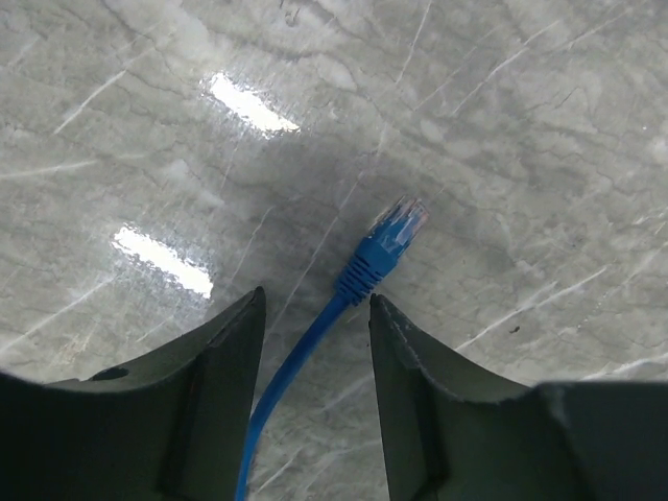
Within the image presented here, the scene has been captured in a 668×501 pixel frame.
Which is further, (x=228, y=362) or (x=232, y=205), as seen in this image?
(x=232, y=205)

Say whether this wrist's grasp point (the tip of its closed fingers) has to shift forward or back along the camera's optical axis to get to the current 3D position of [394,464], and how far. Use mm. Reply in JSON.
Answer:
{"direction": "back", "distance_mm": 57}

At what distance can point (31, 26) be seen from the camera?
0.127 meters

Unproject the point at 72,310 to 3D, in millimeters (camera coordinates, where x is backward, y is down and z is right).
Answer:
(-147, 21, -94)

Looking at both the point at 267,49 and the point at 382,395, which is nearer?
the point at 382,395

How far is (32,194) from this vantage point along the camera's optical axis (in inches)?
5.41

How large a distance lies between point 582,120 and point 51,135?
18.9 centimetres

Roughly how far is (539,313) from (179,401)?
0.486 ft

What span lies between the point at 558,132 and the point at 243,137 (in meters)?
0.116

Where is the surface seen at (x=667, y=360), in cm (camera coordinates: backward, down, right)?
(-17.9, 4.8, 14.8)

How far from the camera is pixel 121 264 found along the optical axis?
5.72 inches

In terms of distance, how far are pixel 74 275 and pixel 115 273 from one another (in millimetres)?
14

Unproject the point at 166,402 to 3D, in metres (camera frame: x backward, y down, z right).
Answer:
(-0.064, 0.024, -0.026)

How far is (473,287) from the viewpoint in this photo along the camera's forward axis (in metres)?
0.162

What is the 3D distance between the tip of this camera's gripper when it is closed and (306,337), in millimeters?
17

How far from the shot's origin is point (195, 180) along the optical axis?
14.2 centimetres

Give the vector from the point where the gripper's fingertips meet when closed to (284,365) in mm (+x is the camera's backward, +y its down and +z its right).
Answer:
(-9, 26, -13)

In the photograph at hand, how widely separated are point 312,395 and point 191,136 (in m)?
0.108

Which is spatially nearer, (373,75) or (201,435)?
(201,435)

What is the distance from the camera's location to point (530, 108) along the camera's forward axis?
0.490ft

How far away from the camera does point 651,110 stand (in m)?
0.154

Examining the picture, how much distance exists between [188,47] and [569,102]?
13.7cm

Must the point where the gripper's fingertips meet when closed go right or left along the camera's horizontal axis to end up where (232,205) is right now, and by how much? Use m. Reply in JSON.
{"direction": "left", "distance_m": 0.030}

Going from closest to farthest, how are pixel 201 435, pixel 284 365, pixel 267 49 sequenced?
pixel 201 435 → pixel 267 49 → pixel 284 365

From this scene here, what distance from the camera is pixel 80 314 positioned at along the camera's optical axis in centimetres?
14.7

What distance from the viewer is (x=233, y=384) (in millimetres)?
105

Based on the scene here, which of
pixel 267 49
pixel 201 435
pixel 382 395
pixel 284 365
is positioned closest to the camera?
pixel 201 435
